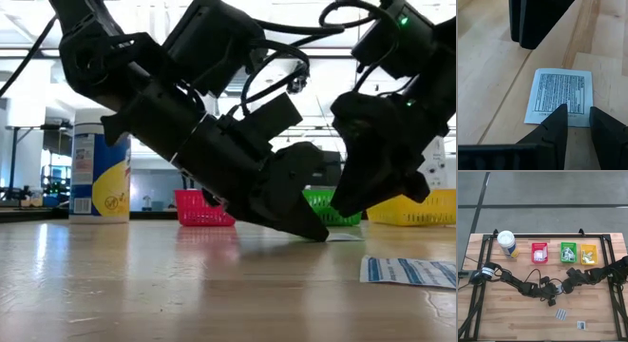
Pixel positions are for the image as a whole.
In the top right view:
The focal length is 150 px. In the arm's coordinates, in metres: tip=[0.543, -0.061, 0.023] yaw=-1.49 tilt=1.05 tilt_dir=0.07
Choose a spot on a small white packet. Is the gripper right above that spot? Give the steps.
Small white packet: at (561, 92)
Going straight down, the gripper lands at: (578, 115)
Offset right in the image ≈ -0.013 m
Offset up in the image ≈ 0.021 m
Image right, in the arm's axes = (cos(yaw), sin(yaw)) = (cos(-1.49), sin(-1.49)) = (0.081, -0.997)
Image up, in the arm's axes = (-sin(yaw), cos(yaw)) = (0.997, 0.081)
Move = offset right × image right + offset up × image up = -0.013 × (0.081, -0.997) + 0.021 × (0.997, 0.081) = (0.020, 0.015) m
Target = tip + move = (0.543, -0.061) + (0.020, 0.015) = (0.563, -0.046) m
Length of the move = √(0.020² + 0.015²) = 0.025 m
Lined up (within 0.02 m)? 0.025 ≥ 0.02, so no
